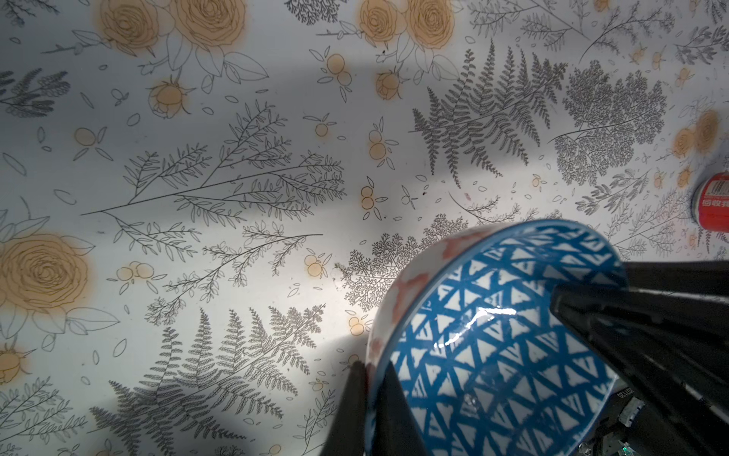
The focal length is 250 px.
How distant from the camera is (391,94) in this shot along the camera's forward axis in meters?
0.189

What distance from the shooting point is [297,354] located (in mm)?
198

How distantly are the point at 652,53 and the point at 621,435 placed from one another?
0.408 m

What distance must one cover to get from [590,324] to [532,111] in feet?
0.598

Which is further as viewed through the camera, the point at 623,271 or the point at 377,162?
the point at 377,162

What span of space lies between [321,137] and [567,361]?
0.193m

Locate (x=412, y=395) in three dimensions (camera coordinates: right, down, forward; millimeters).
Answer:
(23, 81, 131)

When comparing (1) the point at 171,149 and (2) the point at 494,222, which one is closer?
(1) the point at 171,149

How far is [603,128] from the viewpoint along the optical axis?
252 mm

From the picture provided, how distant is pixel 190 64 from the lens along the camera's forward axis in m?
0.153

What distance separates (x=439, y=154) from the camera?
0.207 metres

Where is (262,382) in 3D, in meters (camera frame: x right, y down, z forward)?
(-0.080, 0.110, 0.193)

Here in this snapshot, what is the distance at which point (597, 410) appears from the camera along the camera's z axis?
4.99 inches

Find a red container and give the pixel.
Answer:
(712, 201)

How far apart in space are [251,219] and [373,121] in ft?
0.355

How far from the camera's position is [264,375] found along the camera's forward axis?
7.59 inches

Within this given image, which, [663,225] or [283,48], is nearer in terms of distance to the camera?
[283,48]

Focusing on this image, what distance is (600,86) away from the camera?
0.798ft
